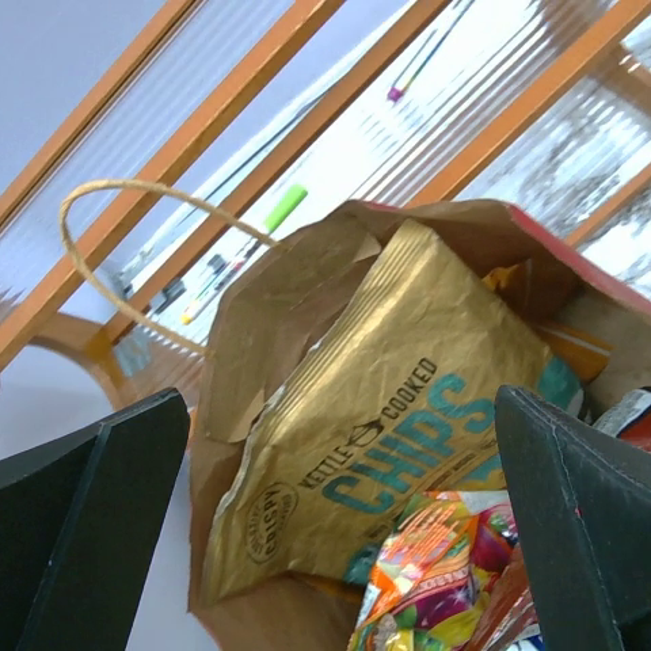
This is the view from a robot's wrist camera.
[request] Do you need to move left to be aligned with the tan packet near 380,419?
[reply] No.
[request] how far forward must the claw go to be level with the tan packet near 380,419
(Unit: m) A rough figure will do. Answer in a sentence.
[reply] In the pointing direction, the distance still to close between the jaws and the tan packet near 380,419 is 0.06 m.
